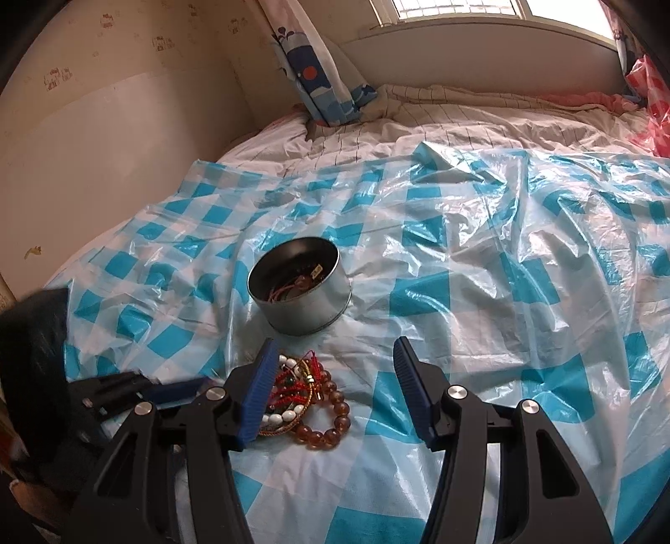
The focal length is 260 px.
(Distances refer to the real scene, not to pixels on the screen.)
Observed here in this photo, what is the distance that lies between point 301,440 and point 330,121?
98.1 centimetres

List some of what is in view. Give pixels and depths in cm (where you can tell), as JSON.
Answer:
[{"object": "plastic checked cover", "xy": [502, 260], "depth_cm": 20.4}, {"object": "bed", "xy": [481, 125], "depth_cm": 50.6}, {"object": "window", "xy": [456, 13]}]

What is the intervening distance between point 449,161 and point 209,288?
1.549ft

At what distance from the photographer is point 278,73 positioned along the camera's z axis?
2.956 feet

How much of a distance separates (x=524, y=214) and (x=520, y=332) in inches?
6.59

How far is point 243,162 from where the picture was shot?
65.4cm

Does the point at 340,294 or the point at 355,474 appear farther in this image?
the point at 340,294

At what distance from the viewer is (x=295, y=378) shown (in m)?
0.194

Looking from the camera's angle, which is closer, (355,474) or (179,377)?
(355,474)

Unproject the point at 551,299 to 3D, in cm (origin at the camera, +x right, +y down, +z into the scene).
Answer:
(18.5, 1.5, 16.3)

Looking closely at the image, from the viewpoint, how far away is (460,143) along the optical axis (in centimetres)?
48.1

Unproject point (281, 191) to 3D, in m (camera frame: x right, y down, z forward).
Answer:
(-0.123, -0.203, 0.547)

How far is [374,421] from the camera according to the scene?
16.1 centimetres

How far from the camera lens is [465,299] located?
0.203m

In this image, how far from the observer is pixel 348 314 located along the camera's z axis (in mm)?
248

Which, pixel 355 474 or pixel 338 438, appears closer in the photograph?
pixel 355 474

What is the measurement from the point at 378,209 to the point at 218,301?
0.869ft

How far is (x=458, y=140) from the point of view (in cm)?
48.6
